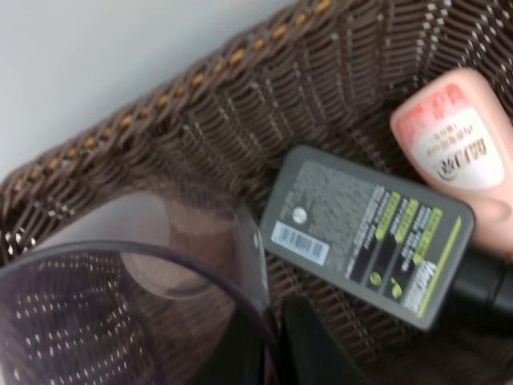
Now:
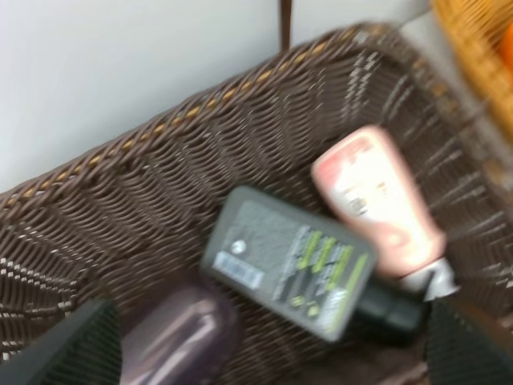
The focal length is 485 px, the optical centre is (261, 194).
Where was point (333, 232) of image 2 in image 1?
[414, 194]
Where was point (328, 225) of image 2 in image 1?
[407, 187]
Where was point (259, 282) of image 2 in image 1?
[326, 257]
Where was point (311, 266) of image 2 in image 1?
[390, 236]
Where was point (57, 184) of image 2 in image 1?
[85, 152]
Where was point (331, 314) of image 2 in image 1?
[420, 295]
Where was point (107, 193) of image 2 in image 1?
[143, 160]
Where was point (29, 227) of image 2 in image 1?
[58, 203]
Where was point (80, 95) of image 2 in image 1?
[108, 49]
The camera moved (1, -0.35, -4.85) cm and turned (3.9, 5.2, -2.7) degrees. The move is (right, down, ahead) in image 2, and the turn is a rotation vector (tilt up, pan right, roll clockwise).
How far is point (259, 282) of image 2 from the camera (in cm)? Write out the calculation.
In image 1: (326, 257)
Lens distortion: small
Without the rotation = (326, 257) rotated by (-3.9, -5.2, 2.7) degrees = (278, 292)
Parallax in x = 278 − 259 = 19 px
Pixels from centre = 278 − 261 = 17 px
Depth = (focal length × move right − pixels from centre × move ahead) / parallax = (485 × 1 − 17 × (-4.85)) / 19 = (485 − (-82.45)) / 19 = 567.45 / 19 = 29.9 cm
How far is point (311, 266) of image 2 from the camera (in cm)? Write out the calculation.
In image 1: (390, 236)
Lens distortion: small
Without the rotation = (390, 236) rotated by (-3.9, -5.2, 2.7) degrees = (342, 273)
Parallax in x = 342 − 311 = 31 px
Pixels from centre = 342 − 261 = 81 px
Depth = (focal length × move right − pixels from centre × move ahead) / parallax = (485 × 1 − 81 × (-4.85)) / 31 = (485 − (-392.85)) / 31 = 877.85 / 31 = 28.3 cm
